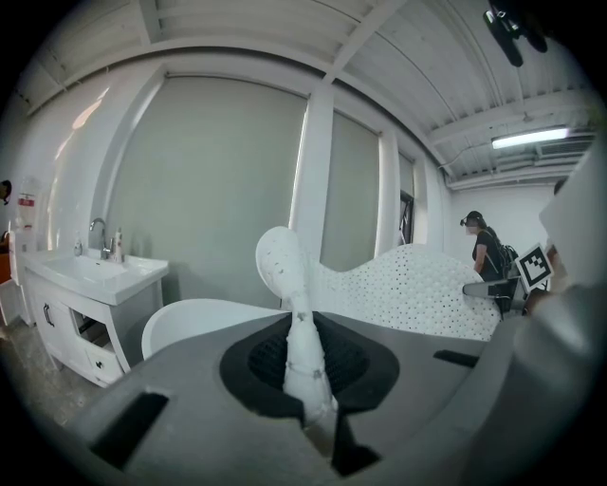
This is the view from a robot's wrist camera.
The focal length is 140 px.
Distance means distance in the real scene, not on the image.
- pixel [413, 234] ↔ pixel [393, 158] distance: 1.2 metres
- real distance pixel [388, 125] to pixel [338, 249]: 1.7 metres
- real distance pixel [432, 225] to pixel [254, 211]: 2.4 metres
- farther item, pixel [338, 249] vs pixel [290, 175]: pixel [338, 249]
